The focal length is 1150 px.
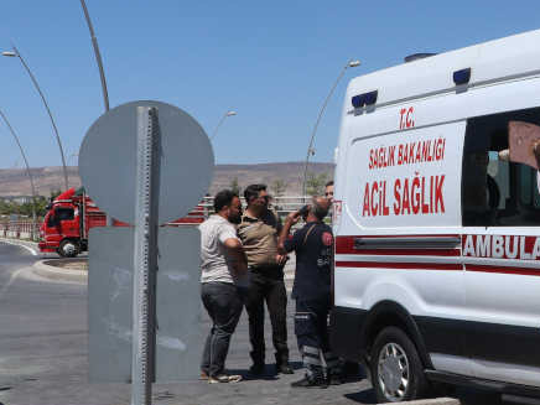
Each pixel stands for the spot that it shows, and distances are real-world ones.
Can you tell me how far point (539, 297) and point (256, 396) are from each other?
374 cm

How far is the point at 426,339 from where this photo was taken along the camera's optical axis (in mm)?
7986

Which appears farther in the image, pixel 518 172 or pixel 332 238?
pixel 332 238

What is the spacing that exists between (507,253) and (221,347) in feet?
14.6

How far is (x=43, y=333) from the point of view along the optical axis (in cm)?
1577

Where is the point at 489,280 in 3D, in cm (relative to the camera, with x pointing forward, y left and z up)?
(731, -141, -50)

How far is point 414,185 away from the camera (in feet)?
26.7

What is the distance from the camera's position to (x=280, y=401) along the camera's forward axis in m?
9.66

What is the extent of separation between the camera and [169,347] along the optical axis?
19.9 ft

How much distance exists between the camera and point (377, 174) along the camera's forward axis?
871 cm

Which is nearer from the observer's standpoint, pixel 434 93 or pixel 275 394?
pixel 434 93

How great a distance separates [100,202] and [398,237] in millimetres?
2893

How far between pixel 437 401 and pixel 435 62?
2.40 m

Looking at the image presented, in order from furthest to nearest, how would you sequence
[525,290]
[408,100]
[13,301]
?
[13,301] > [408,100] > [525,290]

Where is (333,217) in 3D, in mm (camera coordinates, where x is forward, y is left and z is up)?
(9530, -528, -122)

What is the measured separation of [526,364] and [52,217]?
4149cm

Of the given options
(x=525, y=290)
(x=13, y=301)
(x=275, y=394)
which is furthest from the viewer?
(x=13, y=301)

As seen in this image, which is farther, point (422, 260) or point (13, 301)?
point (13, 301)

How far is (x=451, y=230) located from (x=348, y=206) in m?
1.55

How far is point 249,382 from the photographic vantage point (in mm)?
11012

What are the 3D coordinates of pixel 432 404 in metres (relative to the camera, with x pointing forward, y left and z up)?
(7.74, -1.10, -1.37)

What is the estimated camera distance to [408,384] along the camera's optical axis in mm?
8257

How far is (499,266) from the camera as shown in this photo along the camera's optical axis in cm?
722
